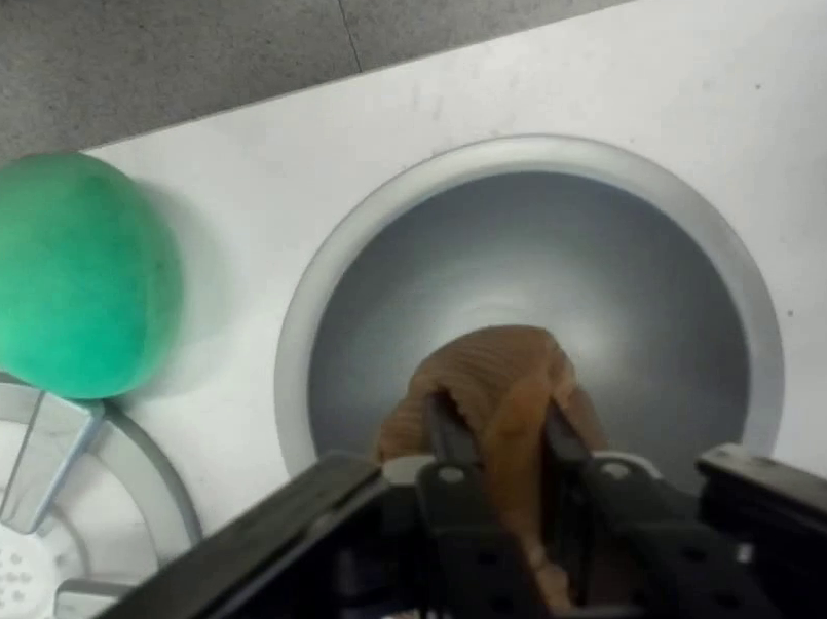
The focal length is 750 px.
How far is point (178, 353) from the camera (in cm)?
24.6
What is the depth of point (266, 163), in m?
0.237
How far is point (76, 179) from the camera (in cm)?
19.4
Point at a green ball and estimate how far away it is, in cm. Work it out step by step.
Location: (61, 239)
Opposite edges: (66, 154), (66, 396)
Size in the image = 396 - 154 = 242 px
True size ≈ 6.4 cm
Depth = focal length × true size / size in the image = 750 × 6.4 / 242 = 19.8 cm
